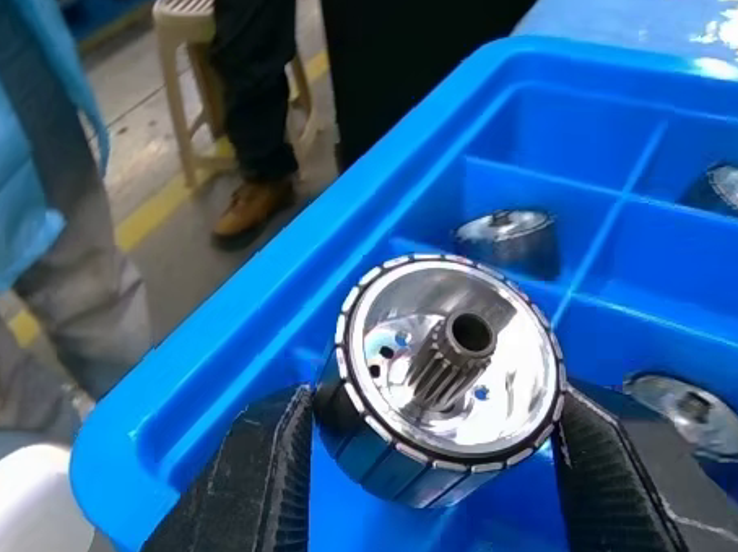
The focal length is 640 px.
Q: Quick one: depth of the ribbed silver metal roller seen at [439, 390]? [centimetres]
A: 8.9 centimetres
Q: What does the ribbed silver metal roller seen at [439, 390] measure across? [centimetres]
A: 3.3 centimetres
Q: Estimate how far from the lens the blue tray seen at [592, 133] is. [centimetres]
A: 23.4 centimetres
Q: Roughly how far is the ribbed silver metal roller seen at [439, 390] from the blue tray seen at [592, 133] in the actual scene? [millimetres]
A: 182 millimetres
